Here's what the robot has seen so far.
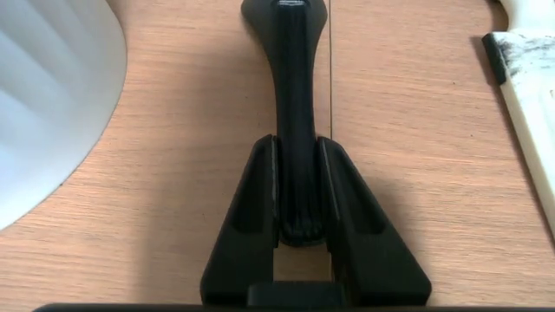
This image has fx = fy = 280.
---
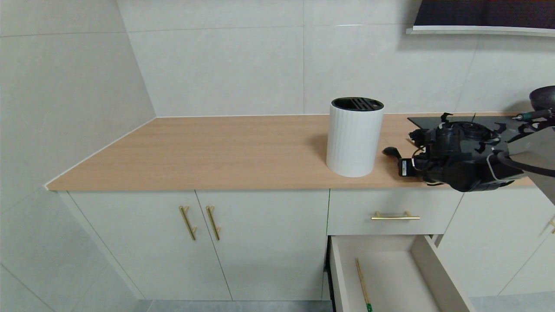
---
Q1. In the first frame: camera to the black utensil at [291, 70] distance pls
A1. 12.9 cm

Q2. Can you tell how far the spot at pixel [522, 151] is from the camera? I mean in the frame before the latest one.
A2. 13.0 cm

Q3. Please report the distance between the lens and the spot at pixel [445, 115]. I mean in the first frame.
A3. 13.9 cm

